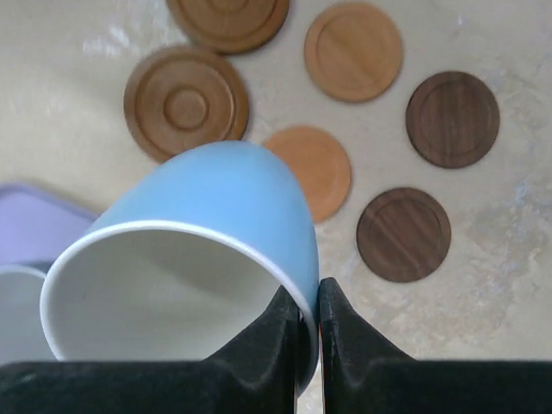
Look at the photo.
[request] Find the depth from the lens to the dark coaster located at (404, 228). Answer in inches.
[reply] That's 15.7 in.
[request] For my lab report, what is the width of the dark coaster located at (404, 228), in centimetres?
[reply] About 9.0 cm, judging by the image.
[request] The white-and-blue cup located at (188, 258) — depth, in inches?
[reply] I'd say 7.0 in.
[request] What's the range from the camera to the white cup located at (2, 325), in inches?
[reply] It's 12.2 in away.
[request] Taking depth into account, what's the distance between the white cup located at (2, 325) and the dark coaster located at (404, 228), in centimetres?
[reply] Just about 33.9 cm.
